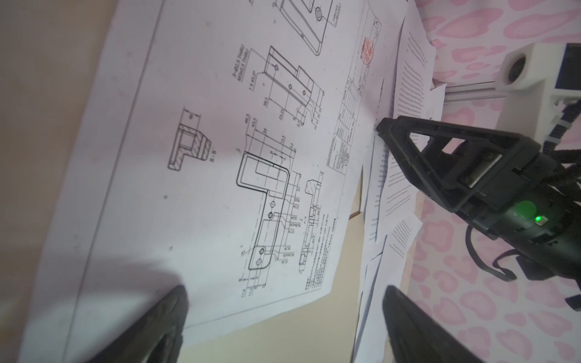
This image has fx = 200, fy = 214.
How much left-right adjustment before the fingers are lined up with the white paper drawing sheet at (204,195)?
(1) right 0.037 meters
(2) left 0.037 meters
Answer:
2
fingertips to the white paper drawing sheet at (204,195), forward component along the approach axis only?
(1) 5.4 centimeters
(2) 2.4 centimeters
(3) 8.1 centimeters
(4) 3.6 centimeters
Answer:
2
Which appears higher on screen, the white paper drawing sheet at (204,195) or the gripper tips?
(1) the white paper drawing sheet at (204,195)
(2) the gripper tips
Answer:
1
